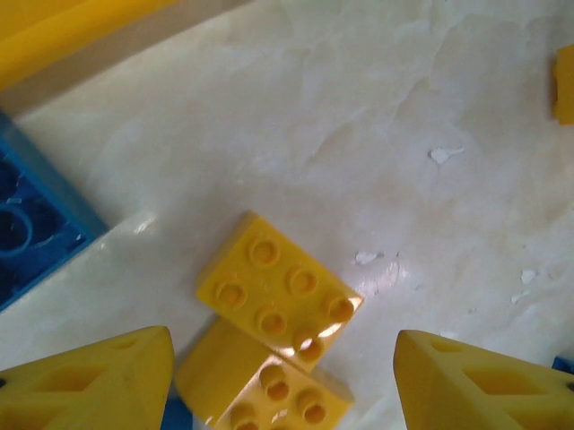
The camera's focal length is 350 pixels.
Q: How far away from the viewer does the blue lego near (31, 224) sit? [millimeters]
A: Around 92 millimeters.
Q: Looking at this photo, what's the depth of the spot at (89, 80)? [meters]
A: Depth: 0.110 meters.
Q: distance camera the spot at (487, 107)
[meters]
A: That's 0.145 meters.
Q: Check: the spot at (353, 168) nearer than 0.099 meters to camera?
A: nope
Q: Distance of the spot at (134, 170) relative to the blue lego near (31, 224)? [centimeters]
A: Straight line: 3.4 centimeters.
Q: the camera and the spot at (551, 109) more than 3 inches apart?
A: yep
